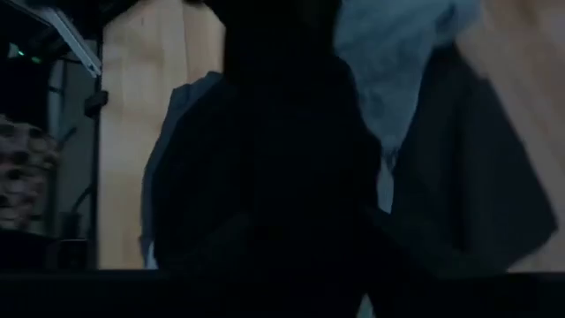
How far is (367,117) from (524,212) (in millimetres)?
108

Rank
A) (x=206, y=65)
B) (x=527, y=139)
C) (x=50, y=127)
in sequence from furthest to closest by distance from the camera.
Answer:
(x=50, y=127) → (x=206, y=65) → (x=527, y=139)

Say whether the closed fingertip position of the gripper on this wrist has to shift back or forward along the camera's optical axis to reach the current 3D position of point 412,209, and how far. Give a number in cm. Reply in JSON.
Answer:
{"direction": "forward", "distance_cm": 7.7}

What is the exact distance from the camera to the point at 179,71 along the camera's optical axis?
0.42 m

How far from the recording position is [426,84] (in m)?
0.20

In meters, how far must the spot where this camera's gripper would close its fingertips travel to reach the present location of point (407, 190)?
0.11

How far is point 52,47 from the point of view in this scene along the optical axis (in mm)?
578

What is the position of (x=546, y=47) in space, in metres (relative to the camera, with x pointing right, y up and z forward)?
(0.212, 0.091, 0.229)

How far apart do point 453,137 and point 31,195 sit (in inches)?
97.43

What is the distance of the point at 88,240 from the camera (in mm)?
407

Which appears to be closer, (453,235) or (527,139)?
(453,235)

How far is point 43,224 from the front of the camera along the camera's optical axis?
1.90 metres

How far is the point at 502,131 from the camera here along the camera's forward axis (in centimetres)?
18.1

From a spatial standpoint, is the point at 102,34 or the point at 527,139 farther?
the point at 102,34

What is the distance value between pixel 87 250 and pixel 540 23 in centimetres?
56.9

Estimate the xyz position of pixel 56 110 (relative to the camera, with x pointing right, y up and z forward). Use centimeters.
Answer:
(-172.0, 37.7, 215.0)

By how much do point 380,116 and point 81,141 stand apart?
2.27 metres

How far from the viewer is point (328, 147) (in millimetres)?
103

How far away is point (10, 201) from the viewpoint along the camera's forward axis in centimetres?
177.5

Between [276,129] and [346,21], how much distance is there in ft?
0.51

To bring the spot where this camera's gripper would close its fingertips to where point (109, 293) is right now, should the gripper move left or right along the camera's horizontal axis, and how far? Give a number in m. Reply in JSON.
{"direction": "left", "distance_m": 0.032}

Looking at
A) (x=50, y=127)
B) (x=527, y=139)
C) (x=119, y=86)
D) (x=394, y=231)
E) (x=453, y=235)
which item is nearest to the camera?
(x=394, y=231)

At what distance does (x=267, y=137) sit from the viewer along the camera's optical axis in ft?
0.34

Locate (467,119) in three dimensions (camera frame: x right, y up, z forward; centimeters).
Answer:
(12.1, 2.7, 18.6)

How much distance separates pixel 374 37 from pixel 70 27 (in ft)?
1.74

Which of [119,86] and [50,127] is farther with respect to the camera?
[50,127]

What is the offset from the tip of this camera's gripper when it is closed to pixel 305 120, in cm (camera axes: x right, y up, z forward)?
(-0.2, 3.4, -0.1)
